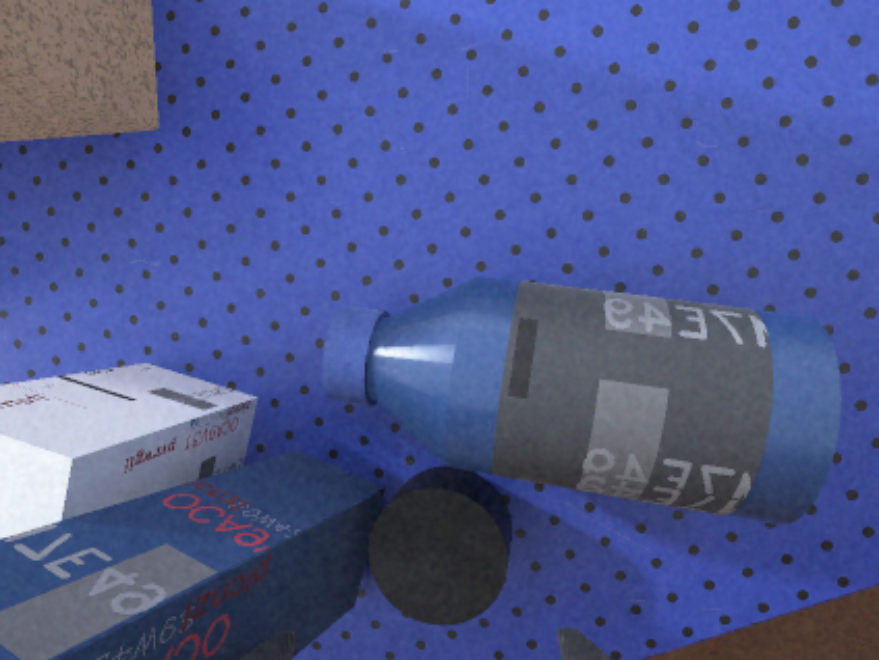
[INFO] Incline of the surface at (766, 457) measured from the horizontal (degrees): 12
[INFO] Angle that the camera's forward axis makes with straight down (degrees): 11
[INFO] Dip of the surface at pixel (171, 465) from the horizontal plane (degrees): 90
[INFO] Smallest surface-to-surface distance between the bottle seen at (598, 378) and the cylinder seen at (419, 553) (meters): 0.011
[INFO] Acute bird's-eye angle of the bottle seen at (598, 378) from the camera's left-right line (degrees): 7
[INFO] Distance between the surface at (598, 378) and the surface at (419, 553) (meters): 0.088
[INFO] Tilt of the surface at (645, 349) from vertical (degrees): 58
